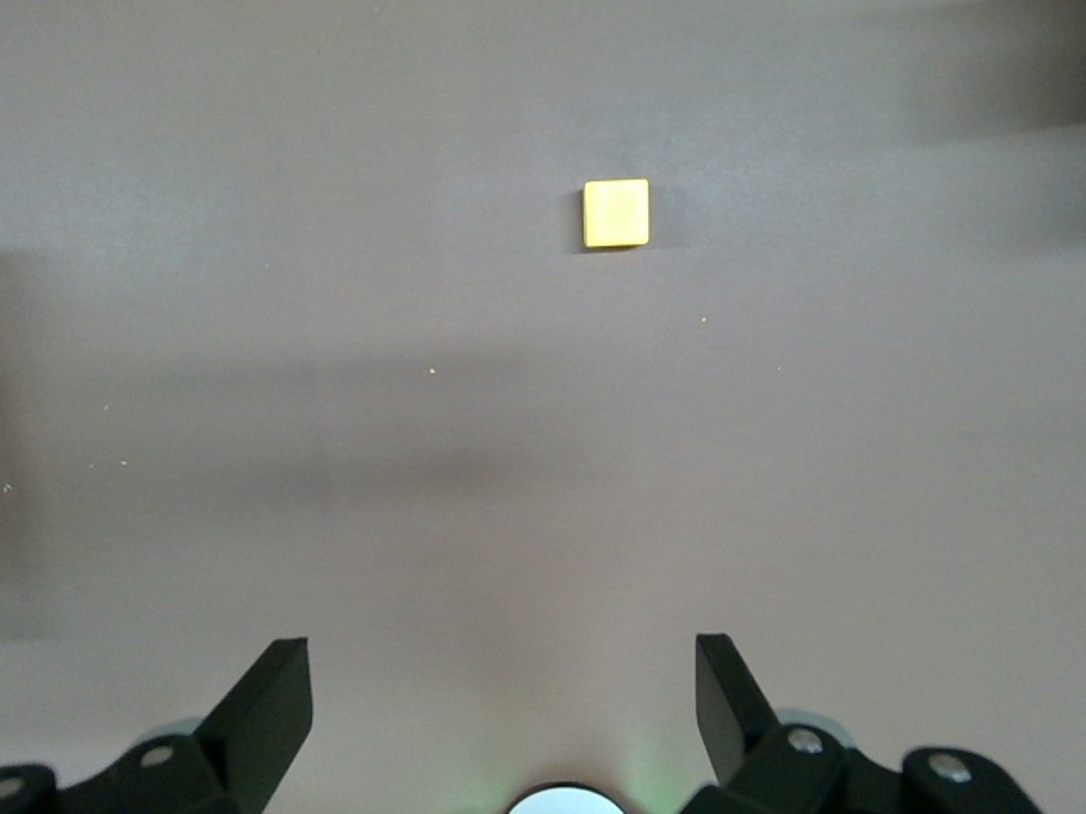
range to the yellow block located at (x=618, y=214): 52.2 centimeters
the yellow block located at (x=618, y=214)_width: 5.3 centimeters
